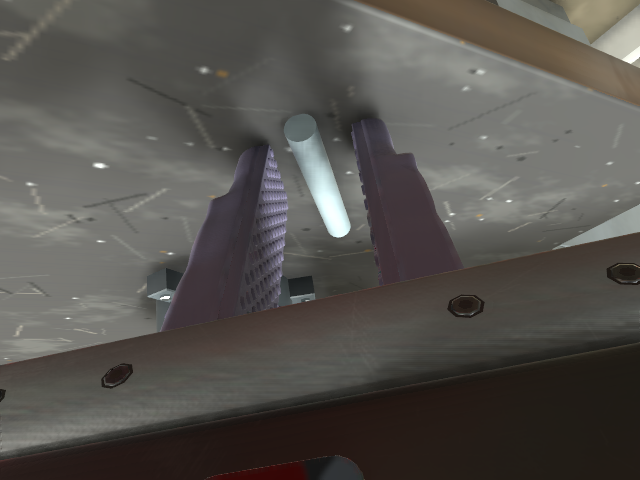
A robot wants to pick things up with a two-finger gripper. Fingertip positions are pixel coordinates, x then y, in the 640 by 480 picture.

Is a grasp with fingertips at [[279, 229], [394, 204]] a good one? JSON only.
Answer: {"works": true}

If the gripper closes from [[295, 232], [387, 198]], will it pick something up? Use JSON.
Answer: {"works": true}

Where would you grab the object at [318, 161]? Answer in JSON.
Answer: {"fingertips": [[286, 204], [370, 183]]}

